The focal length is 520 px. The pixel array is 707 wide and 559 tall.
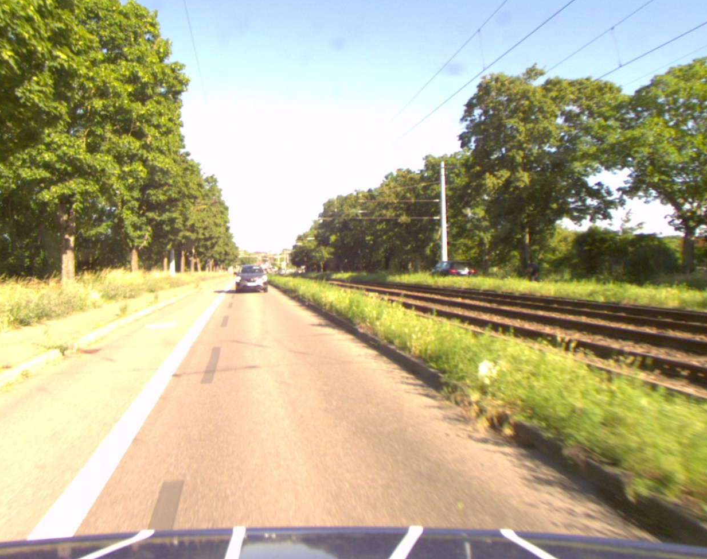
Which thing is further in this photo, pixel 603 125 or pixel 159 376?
pixel 603 125

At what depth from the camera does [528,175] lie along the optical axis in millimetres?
31811

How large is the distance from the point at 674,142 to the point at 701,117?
295cm

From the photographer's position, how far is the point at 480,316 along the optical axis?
1434cm

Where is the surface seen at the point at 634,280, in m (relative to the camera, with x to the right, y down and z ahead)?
(12.24, -0.02, 27.33)

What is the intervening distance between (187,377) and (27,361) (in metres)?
2.98

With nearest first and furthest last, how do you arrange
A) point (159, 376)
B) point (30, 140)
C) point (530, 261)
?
point (159, 376) → point (30, 140) → point (530, 261)

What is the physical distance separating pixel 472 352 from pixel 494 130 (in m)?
31.3

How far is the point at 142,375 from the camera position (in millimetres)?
7582

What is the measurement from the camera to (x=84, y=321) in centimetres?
1320

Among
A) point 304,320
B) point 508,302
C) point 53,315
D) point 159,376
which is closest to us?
point 159,376

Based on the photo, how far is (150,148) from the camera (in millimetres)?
17505

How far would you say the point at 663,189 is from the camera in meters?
31.2

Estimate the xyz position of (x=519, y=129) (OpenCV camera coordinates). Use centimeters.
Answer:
(888, -860, 3243)

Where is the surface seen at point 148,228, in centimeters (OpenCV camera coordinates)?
(-1230, -304, 2896)

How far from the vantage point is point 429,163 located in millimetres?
54538

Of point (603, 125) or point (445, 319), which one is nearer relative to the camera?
point (445, 319)

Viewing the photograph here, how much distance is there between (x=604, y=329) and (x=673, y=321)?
2.38 m

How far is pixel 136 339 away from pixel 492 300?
13.5 meters

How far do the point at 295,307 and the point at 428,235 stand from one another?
40.0 metres

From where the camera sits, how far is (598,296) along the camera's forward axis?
17.4 m

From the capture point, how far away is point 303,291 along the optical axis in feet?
71.9

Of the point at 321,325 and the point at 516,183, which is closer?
the point at 321,325
